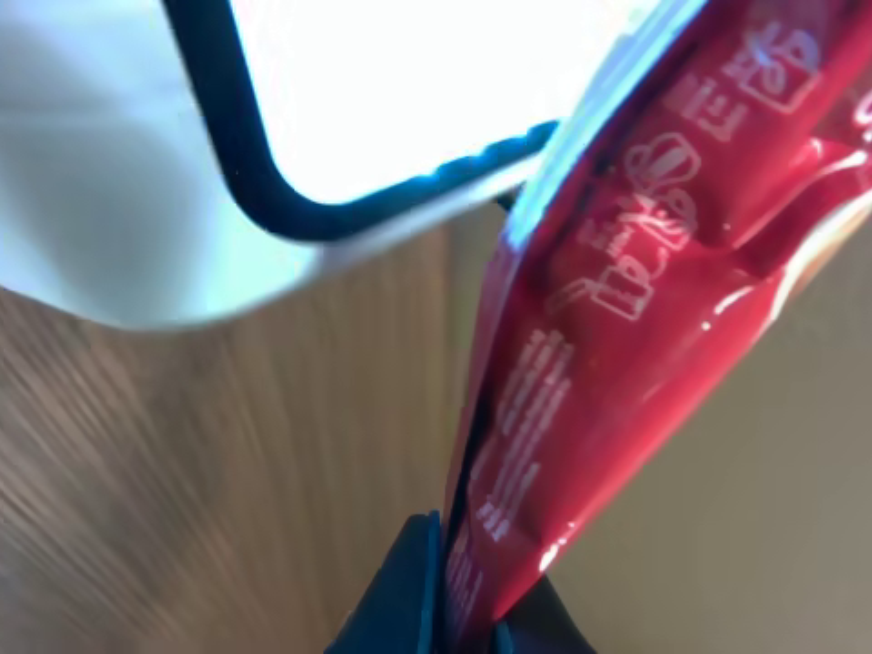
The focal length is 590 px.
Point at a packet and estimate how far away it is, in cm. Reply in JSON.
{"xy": [745, 133], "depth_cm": 5.3}
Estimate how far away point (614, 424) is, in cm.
6.0
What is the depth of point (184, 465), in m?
0.178
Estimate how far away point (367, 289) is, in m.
0.223
